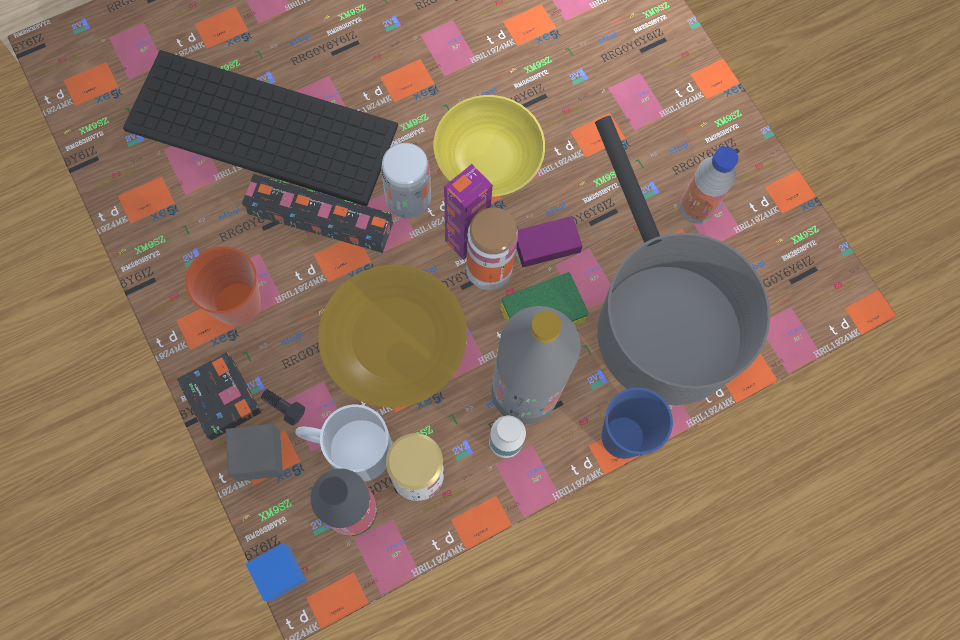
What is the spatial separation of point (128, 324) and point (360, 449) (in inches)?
48.04

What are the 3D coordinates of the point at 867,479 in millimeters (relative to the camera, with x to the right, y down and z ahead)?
(869, 358, 2237)

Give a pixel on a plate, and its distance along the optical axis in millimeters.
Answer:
[392,336], 1317 millimeters

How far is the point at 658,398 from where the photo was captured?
1.192m

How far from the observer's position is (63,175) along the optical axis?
2.392m

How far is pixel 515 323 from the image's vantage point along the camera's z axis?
1068 millimetres

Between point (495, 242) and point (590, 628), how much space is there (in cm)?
121.2

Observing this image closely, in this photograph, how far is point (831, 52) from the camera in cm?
254.6

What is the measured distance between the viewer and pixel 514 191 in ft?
4.417

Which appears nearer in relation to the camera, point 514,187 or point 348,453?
point 348,453

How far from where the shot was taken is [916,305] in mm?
2358

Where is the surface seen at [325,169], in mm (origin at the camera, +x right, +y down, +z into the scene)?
(-212, -207, 1369)

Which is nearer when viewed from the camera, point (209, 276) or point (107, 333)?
point (209, 276)

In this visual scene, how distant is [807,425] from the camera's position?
2.268m

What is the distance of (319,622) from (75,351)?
1.313 m

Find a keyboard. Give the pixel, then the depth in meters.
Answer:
(261,127), 1.384 meters

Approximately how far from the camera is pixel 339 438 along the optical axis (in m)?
1.277

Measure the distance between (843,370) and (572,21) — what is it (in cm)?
123.1
